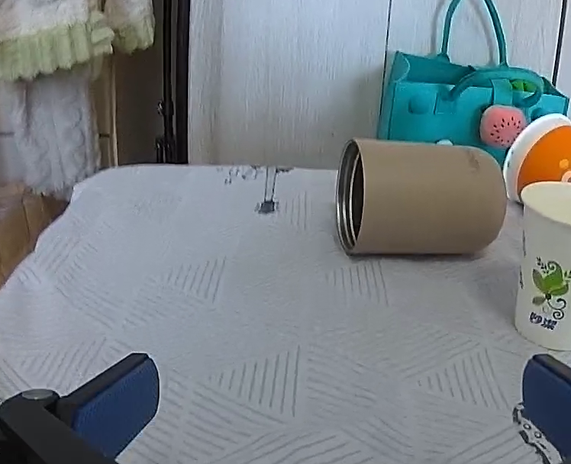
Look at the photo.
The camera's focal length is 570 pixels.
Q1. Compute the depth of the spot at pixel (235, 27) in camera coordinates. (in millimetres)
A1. About 950 millimetres from the camera.

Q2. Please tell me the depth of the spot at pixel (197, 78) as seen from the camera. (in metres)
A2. That's 0.984 metres.

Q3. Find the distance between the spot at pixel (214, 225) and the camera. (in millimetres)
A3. Approximately 415 millimetres.

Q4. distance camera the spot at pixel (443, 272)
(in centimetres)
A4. 36.7 centimetres.

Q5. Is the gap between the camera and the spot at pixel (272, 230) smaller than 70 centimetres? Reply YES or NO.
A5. YES.

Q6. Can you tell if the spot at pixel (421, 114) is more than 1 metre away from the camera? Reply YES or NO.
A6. NO.

